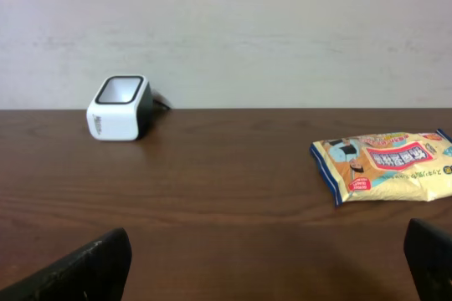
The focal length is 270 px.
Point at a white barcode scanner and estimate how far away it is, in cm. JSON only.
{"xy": [120, 109], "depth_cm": 45.6}
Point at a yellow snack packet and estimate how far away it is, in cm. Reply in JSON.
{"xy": [407, 166], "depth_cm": 36.3}
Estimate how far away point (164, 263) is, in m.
0.28
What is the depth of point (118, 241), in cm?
8.8
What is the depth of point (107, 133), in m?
0.47
